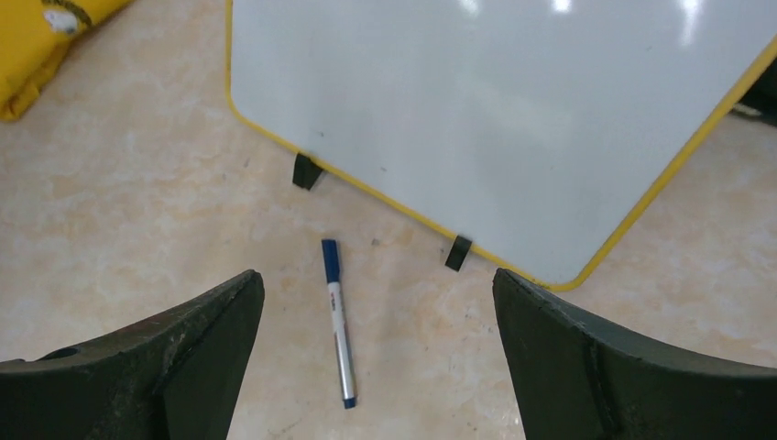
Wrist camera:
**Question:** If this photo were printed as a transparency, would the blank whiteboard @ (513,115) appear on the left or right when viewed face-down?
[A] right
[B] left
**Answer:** B

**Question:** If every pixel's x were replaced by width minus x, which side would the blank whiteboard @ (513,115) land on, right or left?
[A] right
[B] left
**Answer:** B

